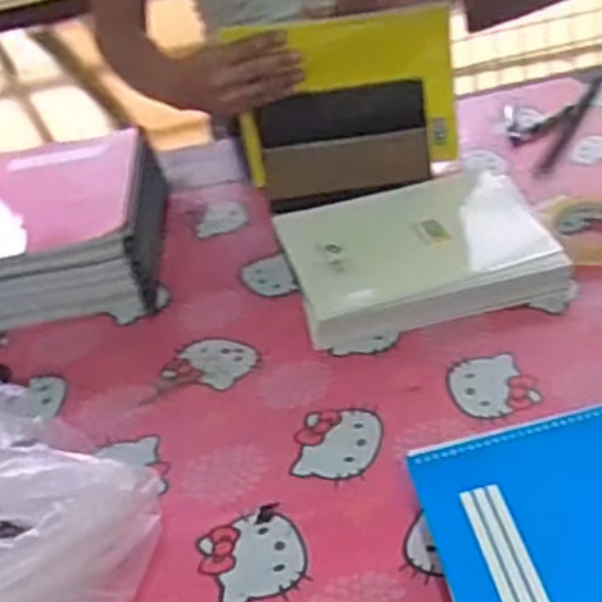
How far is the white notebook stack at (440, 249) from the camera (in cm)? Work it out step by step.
Endpoints: (304, 308), (562, 245)
True size ≈ 27.4 cm
Size in the image = √((562 − 304)² + (308 − 245)²) = 266 px
Focal length ≈ 850 px
Distance from the camera = focal length × true size / size in the image = 850 × 27.4 / 266 = 87.6 cm
